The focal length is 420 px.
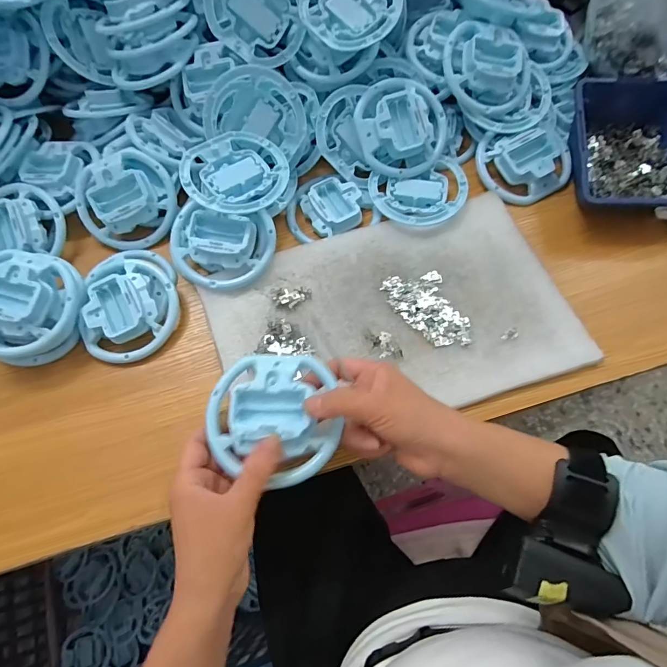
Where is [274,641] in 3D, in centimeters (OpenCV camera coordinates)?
(-6.5, 33.8, 45.4)

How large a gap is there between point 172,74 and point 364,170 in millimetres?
232

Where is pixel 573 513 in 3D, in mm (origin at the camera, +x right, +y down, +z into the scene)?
(147, 111, 255)

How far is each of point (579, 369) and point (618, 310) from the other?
81mm

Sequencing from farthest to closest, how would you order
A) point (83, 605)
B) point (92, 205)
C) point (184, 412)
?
1. point (83, 605)
2. point (92, 205)
3. point (184, 412)

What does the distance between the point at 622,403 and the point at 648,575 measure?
966 millimetres

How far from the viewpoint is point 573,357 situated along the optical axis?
38.3 centimetres

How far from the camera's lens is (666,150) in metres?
0.441

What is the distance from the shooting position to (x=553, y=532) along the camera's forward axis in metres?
0.263

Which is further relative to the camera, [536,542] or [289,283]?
[289,283]

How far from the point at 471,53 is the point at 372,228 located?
21.1 centimetres

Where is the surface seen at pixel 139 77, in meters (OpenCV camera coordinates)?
(-0.214, -0.282, 0.469)

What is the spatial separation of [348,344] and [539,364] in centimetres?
17.7

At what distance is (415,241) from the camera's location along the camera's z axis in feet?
1.456

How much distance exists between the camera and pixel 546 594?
242mm

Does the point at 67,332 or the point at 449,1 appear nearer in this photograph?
the point at 67,332

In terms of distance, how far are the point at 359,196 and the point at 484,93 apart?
0.182 meters

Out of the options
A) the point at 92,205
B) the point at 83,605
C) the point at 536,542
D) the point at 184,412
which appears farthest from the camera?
the point at 83,605

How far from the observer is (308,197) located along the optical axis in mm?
466

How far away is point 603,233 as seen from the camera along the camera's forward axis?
0.450m

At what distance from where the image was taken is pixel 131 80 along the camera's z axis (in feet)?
1.539

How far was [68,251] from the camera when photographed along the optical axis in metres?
0.463

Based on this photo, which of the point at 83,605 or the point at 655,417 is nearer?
the point at 83,605
